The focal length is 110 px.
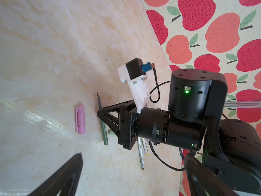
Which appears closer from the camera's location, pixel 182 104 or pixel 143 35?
pixel 182 104

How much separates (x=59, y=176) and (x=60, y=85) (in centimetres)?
18.7

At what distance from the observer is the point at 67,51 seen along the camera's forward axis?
23.0cm

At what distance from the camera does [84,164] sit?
0.802 feet

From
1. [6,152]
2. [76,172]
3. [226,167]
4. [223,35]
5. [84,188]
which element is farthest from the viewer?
[223,35]

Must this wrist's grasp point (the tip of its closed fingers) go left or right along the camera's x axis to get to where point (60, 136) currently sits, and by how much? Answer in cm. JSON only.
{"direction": "left", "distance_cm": 13.5}

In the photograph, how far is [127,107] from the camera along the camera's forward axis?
7.92 inches

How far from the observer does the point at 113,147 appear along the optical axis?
308 mm

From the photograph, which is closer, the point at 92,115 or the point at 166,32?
the point at 92,115

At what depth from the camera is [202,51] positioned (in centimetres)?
60.4

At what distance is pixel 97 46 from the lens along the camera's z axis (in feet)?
0.940

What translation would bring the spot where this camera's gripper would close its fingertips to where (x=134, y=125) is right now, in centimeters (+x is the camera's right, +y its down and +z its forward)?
(0.5, -0.3, 10.1)

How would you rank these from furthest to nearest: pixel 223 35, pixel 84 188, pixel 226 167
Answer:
pixel 223 35 > pixel 84 188 > pixel 226 167

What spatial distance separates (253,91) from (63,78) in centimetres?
104.7

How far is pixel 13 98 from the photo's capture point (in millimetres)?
168

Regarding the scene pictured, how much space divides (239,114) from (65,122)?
1.055 m

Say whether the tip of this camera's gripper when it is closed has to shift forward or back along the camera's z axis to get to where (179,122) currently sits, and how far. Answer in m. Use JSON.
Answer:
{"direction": "forward", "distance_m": 0.083}

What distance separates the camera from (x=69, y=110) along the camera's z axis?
22.7 cm

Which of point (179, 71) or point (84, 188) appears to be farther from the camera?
point (84, 188)

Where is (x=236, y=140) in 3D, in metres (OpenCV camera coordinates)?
(0.143, 0.054, 0.146)

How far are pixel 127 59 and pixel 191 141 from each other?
29.9 centimetres

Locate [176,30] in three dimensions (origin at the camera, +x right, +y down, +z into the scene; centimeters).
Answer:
(24.0, -32.8, 55.9)

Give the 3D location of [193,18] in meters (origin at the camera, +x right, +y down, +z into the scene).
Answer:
(0.295, -0.347, 0.498)

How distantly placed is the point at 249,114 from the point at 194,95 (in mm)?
945

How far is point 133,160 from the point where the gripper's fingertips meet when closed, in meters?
0.311

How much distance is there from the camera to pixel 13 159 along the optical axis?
16.6 cm

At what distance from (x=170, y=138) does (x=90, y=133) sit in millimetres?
177
